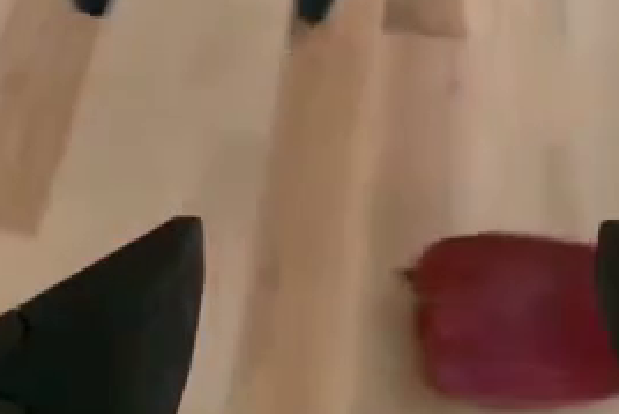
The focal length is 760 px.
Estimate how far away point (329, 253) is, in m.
0.30
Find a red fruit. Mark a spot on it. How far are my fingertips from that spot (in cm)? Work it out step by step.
Where the fingertips would meet: at (403, 252), depth ≈ 10.9 cm
Red fruit: at (511, 334), depth ≈ 23.3 cm
Forward = object depth − fingertip depth = 23.3 − 10.9 = 12.4 cm
Right of the fingertips ≈ 4.6 cm
Down from the fingertips ≈ 4.7 cm
Straight-line distance = √(forward² + right² + down²) = √(12.4² + 4.6² + 4.7²) = 14.0 cm
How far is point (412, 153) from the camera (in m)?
0.32
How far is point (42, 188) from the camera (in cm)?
31.1
